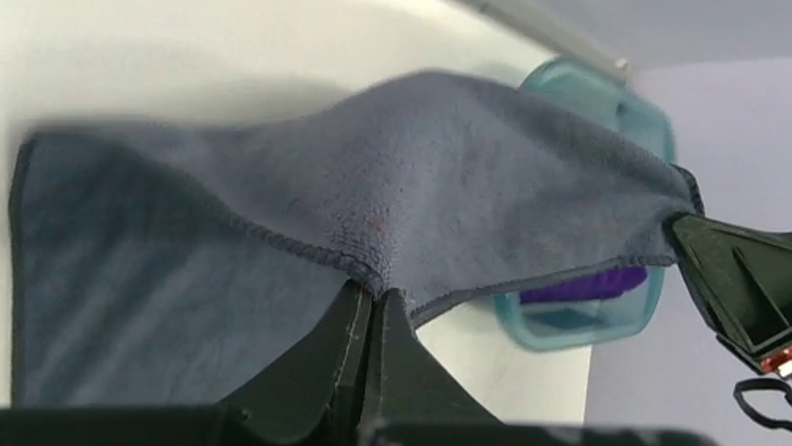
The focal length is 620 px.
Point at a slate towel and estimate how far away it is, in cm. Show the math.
Pixel: (160, 321)
Edges: (14, 280), (695, 183)
Apparent span = √((695 - 14)² + (280 - 183)²) = 688 px
Actual span ≈ 35.6 cm
Depth = focal length × actual span / apparent span = 620 × 35.6 / 688 = 32.1 cm
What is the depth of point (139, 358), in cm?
34.1
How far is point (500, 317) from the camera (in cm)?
50.8
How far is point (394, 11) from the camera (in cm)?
46.8
